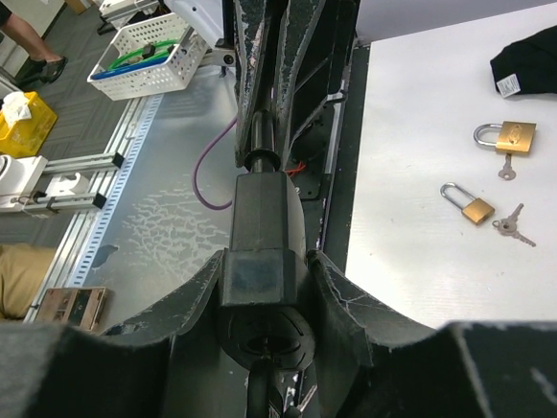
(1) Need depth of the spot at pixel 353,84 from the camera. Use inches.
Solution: 27.3 in
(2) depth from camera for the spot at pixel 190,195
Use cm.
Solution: 71.7 cm
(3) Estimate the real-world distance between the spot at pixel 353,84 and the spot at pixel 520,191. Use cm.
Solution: 34.2 cm
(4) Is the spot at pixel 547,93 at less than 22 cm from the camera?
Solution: no
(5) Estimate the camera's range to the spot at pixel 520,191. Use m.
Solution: 0.481 m
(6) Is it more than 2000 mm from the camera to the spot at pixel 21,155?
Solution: yes
